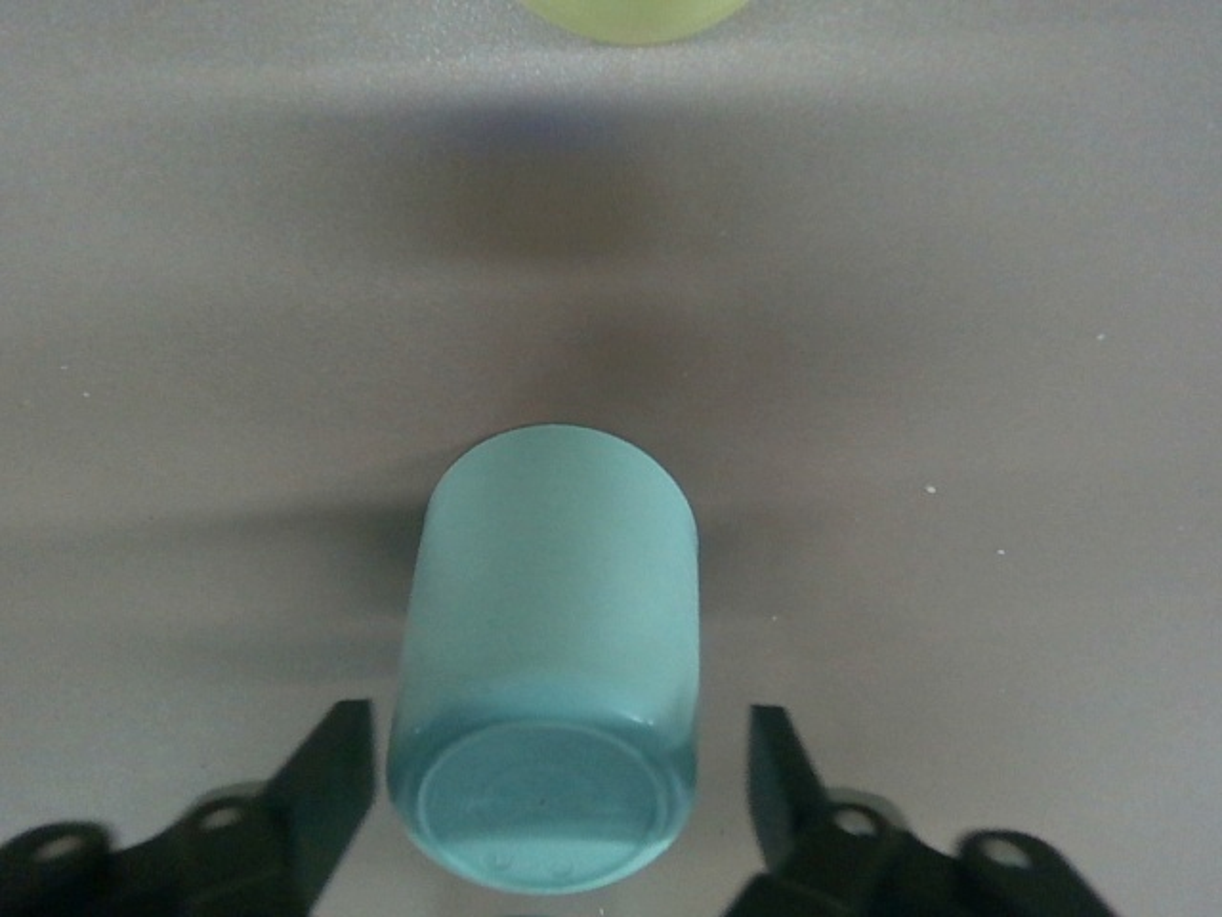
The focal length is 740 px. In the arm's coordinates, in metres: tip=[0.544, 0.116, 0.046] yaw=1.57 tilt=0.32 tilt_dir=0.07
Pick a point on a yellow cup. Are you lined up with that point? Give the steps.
Yellow cup: pixel (625, 29)
Spot straight below the gripper: (567, 730)
Error right in the image ≈ 0.016 m
Error up in the image ≈ 0.140 m
Image right, in the arm's axes = (cos(yaw), sin(yaw)) = (cos(1.57), sin(1.57)) = (0.001, 1.000)
Image up, in the arm's axes = (-sin(yaw), cos(yaw)) = (-1.000, 0.001)
Move = error right × image right + error up × image up = 0.016 × (0.001, 1.000) + 0.140 × (-1.000, 0.001) = (-0.140, 0.016) m
Goal = tip + move = (0.544, 0.116) + (-0.140, 0.016) = (0.404, 0.132) m
Distance to move = √((-0.140)² + 0.016²) = 0.141 m
Lined up (within 0.02 m)? 0.141 ≥ 0.02, so no
